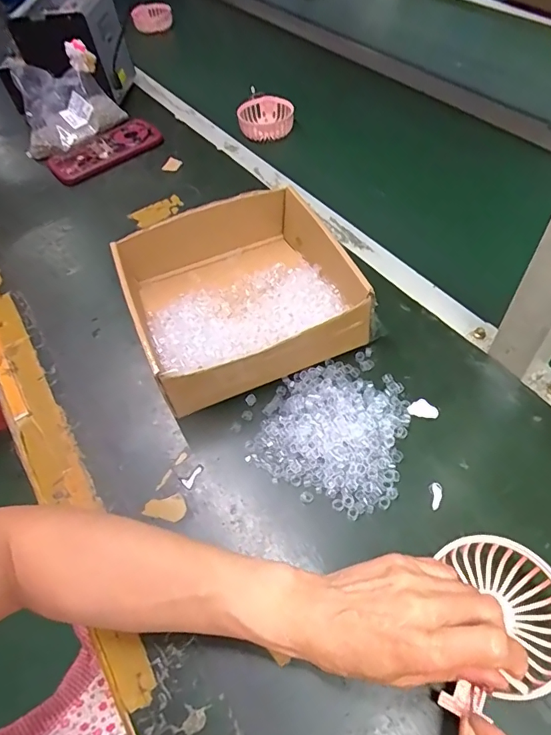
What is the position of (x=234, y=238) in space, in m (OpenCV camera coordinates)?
(-0.047, -0.149, 0.545)

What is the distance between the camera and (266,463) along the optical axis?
1.296ft

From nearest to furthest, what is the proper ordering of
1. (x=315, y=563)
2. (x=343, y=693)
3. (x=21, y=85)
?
(x=343, y=693), (x=315, y=563), (x=21, y=85)

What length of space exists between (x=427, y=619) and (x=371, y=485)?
122mm

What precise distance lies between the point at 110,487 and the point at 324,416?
0.191m

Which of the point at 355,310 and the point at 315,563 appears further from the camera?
the point at 355,310

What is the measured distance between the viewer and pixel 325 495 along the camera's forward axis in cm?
37.5

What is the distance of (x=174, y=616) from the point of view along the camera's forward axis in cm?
30.7

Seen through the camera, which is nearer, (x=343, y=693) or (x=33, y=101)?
(x=343, y=693)

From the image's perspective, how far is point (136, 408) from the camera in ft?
1.480

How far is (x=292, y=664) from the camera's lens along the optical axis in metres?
0.313

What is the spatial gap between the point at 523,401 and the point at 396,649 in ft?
0.823

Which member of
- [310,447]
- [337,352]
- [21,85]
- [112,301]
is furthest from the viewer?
[21,85]

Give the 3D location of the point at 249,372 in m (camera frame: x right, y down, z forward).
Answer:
(-0.023, 0.004, 0.410)

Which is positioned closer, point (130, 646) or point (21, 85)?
point (130, 646)

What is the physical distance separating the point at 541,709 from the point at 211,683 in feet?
0.676

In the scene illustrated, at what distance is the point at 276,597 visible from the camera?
30.2cm

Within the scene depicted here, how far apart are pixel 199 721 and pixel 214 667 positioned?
3.0 centimetres

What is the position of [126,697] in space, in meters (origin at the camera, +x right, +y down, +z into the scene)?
(-0.098, 0.218, 0.311)

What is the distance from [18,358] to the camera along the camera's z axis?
1.623ft

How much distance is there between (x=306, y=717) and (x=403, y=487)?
0.169 metres

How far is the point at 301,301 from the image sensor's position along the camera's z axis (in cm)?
46.7

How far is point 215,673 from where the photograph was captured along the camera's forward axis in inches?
12.42
